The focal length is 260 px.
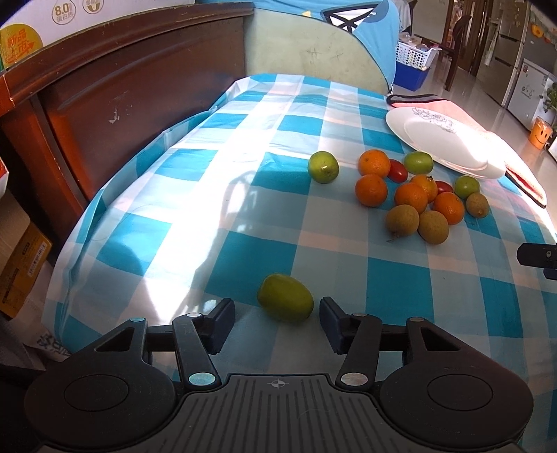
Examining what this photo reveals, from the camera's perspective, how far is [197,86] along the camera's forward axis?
327 millimetres

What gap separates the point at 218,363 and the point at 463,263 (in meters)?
0.216

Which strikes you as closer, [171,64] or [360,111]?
[171,64]

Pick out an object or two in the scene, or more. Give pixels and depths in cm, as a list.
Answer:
- blue-and-white checked cloth [400, 286]: 18.0 cm

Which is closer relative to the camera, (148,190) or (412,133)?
(148,190)

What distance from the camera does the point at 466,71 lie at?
2.720 m

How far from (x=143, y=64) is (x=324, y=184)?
0.236 metres

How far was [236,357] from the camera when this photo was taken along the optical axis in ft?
0.484

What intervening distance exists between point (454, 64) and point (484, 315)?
2525 millimetres

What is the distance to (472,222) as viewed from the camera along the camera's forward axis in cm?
22.2

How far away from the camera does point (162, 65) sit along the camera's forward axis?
23.2cm

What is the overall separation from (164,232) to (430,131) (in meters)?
0.398

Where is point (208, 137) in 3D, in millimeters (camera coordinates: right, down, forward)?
(-92, -133, 309)

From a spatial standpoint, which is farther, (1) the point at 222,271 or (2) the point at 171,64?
(2) the point at 171,64

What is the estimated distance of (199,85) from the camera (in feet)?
1.086

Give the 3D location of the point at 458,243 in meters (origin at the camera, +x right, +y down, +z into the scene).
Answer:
(0.169, 0.003, 0.204)

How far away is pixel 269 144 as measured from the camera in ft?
0.958

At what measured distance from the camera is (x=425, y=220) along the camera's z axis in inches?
7.70
